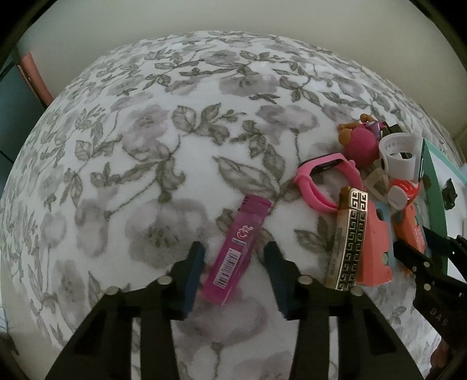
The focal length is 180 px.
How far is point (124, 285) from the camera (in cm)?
11.1
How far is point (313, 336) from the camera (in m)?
0.046
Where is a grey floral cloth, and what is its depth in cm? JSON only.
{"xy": [143, 160], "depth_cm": 15.1}
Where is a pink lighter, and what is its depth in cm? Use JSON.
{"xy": [232, 260], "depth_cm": 11.0}
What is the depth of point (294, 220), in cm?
13.0
